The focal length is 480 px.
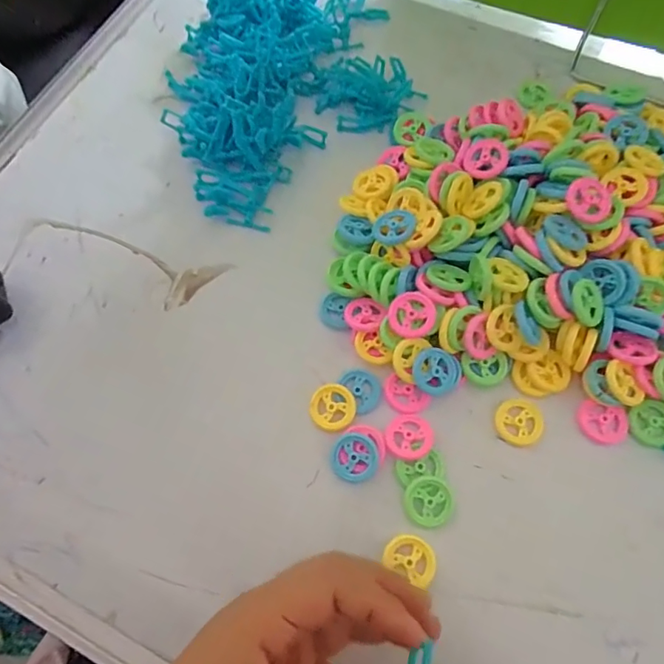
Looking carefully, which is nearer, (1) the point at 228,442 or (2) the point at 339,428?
(2) the point at 339,428

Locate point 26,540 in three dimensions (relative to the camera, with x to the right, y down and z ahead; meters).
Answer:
(-0.186, 0.127, 0.294)

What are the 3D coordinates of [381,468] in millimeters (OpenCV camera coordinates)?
(31, 85, 302)

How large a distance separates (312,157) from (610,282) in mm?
242

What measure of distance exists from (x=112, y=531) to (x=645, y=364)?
35.9 centimetres

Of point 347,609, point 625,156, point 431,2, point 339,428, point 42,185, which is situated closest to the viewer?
point 347,609

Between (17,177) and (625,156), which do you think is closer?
(625,156)

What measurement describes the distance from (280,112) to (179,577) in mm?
348

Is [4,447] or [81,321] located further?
[81,321]

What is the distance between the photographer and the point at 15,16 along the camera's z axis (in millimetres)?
645

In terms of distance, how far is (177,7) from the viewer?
18.36 inches

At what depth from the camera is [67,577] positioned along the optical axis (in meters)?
0.29

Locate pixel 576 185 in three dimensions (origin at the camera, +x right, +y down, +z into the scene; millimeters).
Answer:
(156, -94, 309)

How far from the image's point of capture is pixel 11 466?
0.31 meters

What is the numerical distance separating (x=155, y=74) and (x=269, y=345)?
0.27 metres

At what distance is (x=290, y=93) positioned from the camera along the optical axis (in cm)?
40.6

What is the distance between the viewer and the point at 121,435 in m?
0.33

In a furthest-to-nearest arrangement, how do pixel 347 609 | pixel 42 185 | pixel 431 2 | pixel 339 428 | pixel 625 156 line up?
pixel 431 2 → pixel 42 185 → pixel 625 156 → pixel 339 428 → pixel 347 609

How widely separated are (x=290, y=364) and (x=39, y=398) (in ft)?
0.59

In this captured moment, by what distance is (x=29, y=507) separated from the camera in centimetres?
30.1

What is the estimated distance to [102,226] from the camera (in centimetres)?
37.6

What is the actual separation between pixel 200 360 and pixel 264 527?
142 millimetres

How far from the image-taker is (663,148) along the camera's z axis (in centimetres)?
36.1
